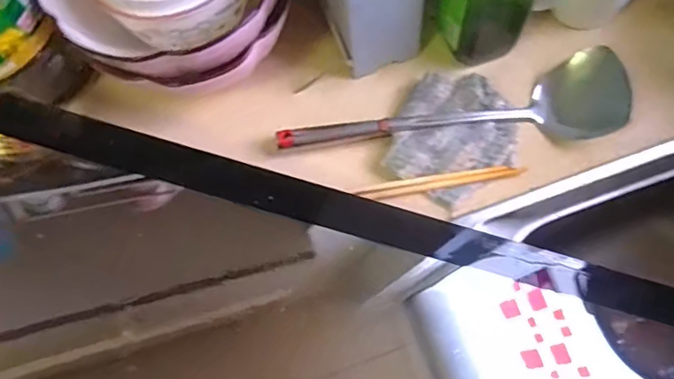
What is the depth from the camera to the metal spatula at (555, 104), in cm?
53.1
